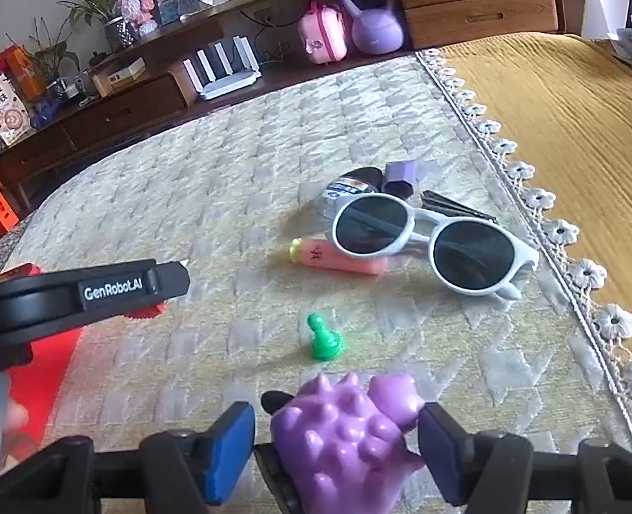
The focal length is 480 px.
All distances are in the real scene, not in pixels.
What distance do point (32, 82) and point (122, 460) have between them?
2.44 meters

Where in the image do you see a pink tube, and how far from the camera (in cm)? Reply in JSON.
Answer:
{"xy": [343, 260], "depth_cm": 27.4}

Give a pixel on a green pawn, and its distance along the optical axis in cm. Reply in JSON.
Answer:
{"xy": [325, 341], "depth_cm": 23.6}

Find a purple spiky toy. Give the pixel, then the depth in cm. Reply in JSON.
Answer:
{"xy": [349, 454], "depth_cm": 11.6}

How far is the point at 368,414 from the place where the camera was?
0.12 meters

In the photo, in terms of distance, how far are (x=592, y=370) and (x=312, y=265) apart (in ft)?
0.56

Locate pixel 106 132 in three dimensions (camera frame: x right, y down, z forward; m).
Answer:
(-0.855, -0.523, 1.799)

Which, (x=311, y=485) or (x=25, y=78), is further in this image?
(x=25, y=78)

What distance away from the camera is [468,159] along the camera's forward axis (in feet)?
1.09

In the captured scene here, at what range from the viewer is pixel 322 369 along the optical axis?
0.773 ft

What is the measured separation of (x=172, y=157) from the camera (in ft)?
1.69

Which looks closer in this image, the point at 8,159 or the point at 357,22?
the point at 357,22

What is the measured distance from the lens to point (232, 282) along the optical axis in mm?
312

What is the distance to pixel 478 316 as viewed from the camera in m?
0.23

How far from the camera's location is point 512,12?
131.6cm

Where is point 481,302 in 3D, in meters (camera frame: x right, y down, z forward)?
(0.084, 0.022, 0.233)

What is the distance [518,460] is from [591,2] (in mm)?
1680

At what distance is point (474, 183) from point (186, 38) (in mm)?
1685

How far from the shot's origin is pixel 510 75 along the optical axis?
422 millimetres

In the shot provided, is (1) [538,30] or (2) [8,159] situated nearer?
(1) [538,30]
